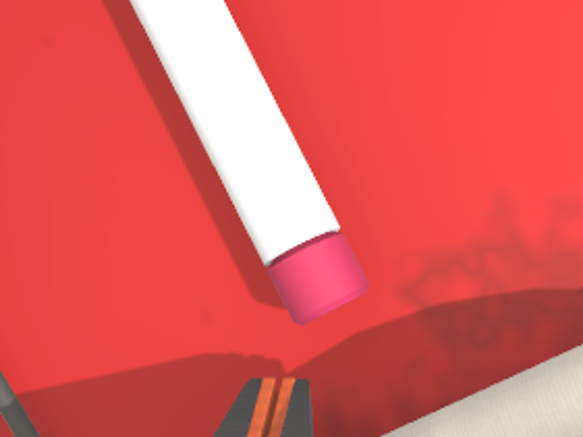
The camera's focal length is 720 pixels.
Q: Is the spot at (372,280) or is the marker at (538,425) the farther one from the camera?
A: spot at (372,280)
Q: Is the spot at (318,79) or is the spot at (5,425) the farther one from the camera?
A: spot at (5,425)
Q: Is the spot at (301,40) or is the spot at (86,324) the farther one from the camera?
A: spot at (86,324)
Q: dist the marker at (538,425) to the spot at (301,40)? Use centimetres. Number only.
A: 6.7
Q: What distance separates the spot at (144,69) from the camera? Use centimetres. Number only.
A: 12.5
Q: Work out how far the spot at (183,386) is from the camera's viewpoint. Use centimetres. Number only.
A: 12.6
Q: Calculate the distance from the spot at (86,324) to the spot at (183,386). Use centimetres. Number only.
A: 2.1
